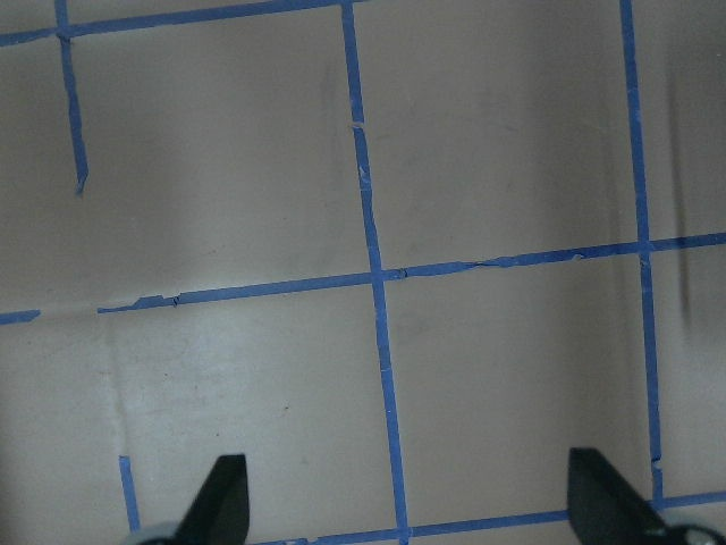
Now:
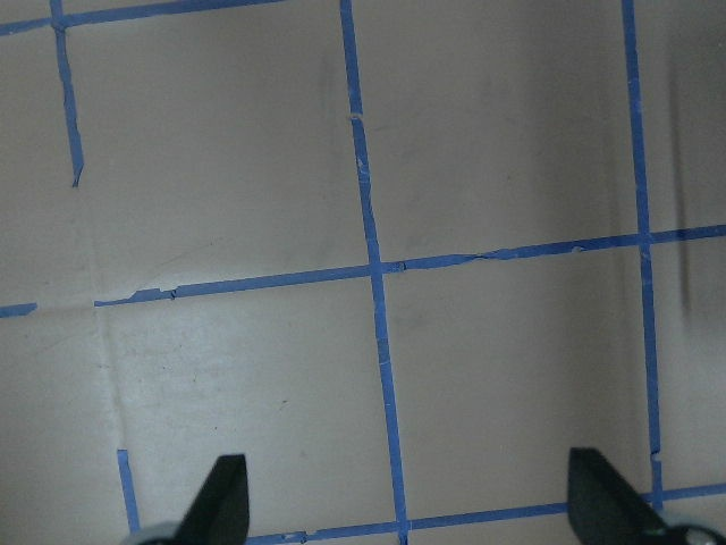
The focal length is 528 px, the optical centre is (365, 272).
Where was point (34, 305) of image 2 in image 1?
[37, 312]
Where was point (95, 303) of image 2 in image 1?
[98, 310]
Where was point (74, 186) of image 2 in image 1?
[78, 195]
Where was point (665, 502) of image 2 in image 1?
[665, 509]
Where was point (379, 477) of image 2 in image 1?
[380, 484]
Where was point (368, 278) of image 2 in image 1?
[369, 286]
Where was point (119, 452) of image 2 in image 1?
[121, 458]
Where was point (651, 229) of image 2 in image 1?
[651, 237]
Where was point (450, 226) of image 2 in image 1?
[451, 234]
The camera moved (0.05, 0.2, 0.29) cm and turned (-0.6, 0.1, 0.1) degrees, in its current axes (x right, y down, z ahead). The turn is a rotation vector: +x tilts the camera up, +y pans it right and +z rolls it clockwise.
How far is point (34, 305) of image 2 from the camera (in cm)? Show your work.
Match in image 1: (37, 312)
Lens distortion: small
Without the rotation = (37, 312) rotated by (0.6, -0.1, -0.1) degrees = (36, 307)
Parallax in x = 36 − 34 = 2 px, too small to triangulate
Depth ≈ 46.7 cm
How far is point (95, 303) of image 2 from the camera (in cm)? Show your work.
Match in image 1: (98, 310)
Lens distortion: small
Without the rotation = (98, 310) rotated by (0.6, -0.1, -0.1) degrees = (97, 305)
Parallax in x = 97 − 95 = 2 px, too small to triangulate
Depth ≈ 46.7 cm
